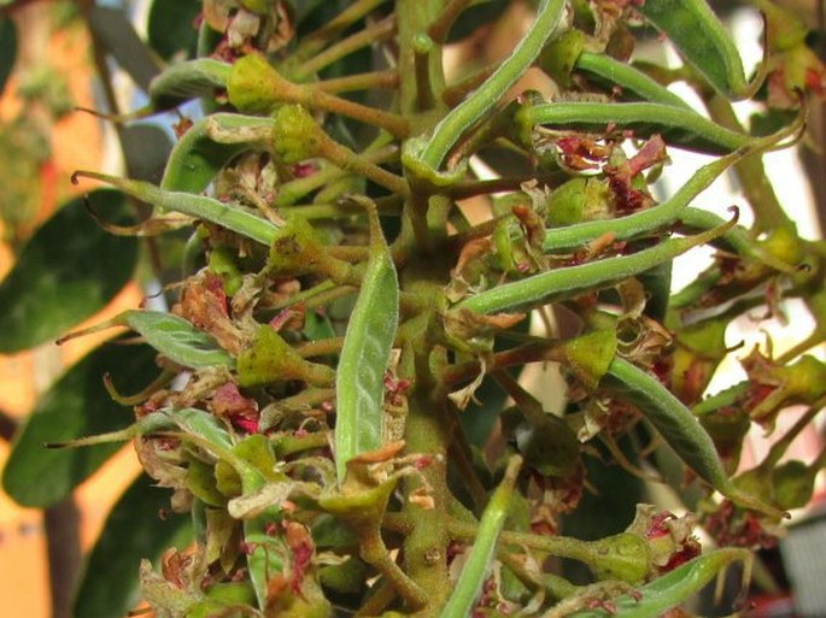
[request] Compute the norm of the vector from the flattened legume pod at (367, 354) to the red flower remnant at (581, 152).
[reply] about 4.4 centimeters
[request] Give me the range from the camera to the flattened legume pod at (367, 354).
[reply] about 21.7 centimeters
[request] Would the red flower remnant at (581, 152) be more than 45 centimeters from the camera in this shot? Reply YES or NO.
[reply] NO
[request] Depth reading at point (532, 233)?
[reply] about 22.8 centimeters
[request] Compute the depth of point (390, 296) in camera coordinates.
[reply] about 22.2 centimeters
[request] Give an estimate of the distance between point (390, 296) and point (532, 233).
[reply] about 1.9 centimeters
